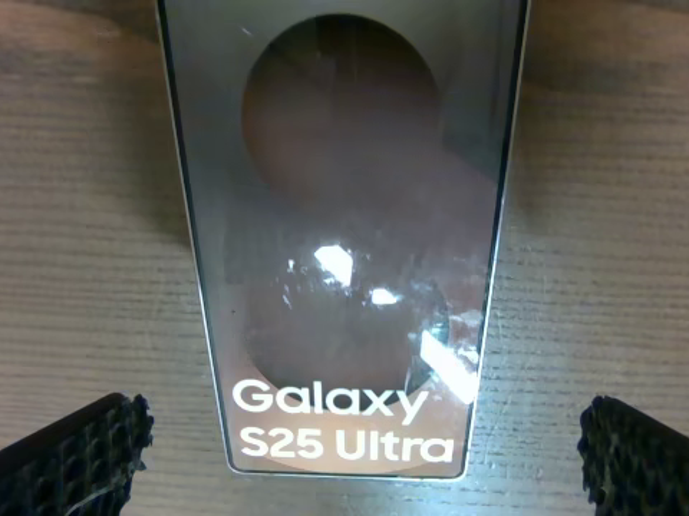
How far into the scene is pixel (316, 400), counting from the camera? (Unit: metres)
0.138 m
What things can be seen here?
Glossy item with white lettering, wood-grain surface, two black textured gripper fingers
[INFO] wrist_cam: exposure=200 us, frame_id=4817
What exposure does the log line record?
The log line records an exposure of 200 us.
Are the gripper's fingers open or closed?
Open, well apart
Tell me whether pixel (576, 452) is closer to the camera than the point located at (349, 244). Write 1 for yes and 0 for no.
0
Judge whether pixel (194, 413) lies more than 0.2 m away from the camera. Write 1 for yes and 0 for no.
0
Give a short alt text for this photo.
A shiny, see-through Galaxy S25 Ultra package or panel lies on a wood-grain surface between two dark gripper fingers.
